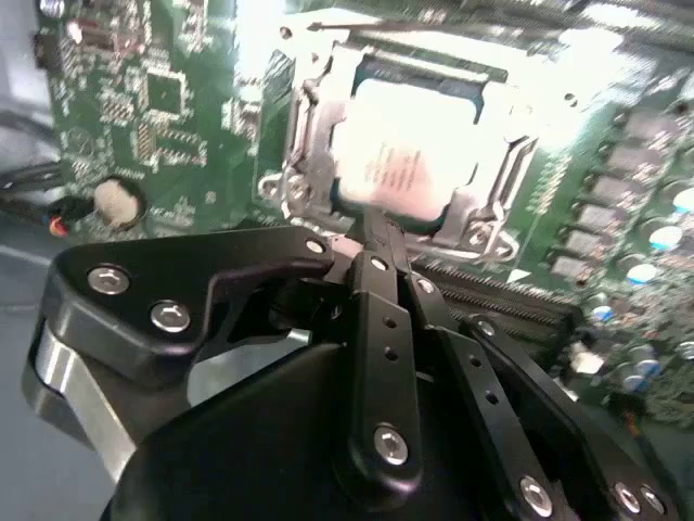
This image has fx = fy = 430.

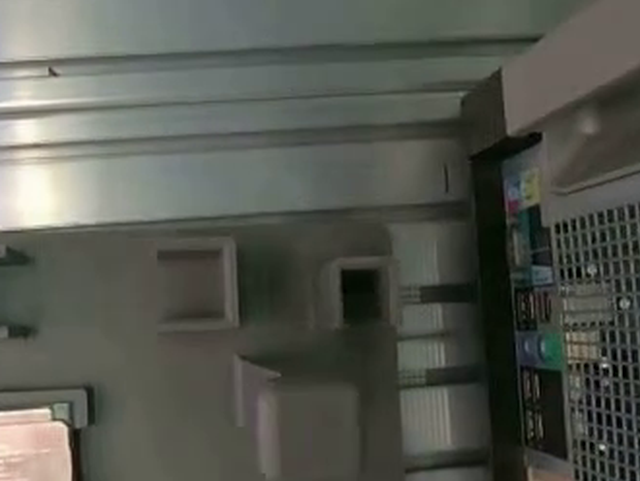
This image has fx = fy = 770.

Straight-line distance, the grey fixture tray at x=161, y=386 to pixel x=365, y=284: 10 centimeters.
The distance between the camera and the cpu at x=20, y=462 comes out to 31 centimeters.
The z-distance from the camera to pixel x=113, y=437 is 34 centimeters.
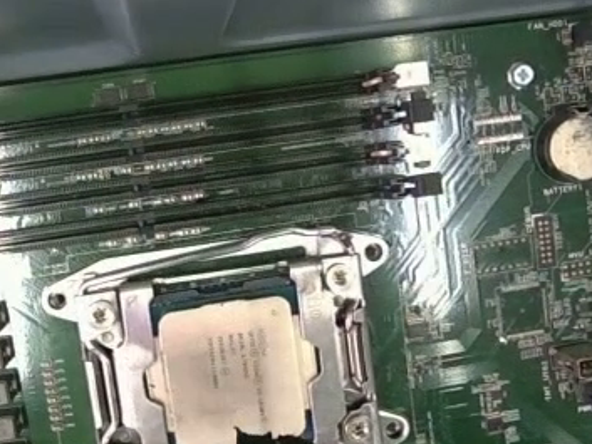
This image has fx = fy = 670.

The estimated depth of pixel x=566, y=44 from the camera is 21 centimeters.
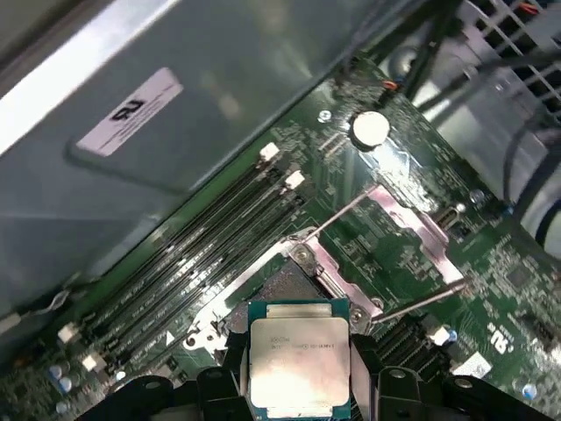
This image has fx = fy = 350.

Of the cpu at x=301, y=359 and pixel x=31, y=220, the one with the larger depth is the cpu at x=301, y=359.
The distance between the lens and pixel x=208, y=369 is 11 centimeters.
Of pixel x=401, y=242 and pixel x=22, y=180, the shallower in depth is pixel x=22, y=180.
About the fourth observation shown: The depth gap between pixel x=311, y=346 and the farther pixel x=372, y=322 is 5 centimeters.
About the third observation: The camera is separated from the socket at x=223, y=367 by 19 centimeters.
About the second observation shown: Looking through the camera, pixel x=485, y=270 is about 37 centimeters away.
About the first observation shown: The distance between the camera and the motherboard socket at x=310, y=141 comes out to 15 centimeters.
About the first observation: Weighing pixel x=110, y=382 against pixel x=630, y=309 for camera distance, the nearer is pixel x=110, y=382.
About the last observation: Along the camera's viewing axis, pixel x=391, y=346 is 20 centimeters out.
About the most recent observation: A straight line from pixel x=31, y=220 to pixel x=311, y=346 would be 11 centimeters long.
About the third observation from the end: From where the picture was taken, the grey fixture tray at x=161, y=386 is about 34 centimeters away.
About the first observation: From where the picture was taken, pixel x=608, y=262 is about 15 centimeters away.
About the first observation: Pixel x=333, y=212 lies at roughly 17 centimeters from the camera.
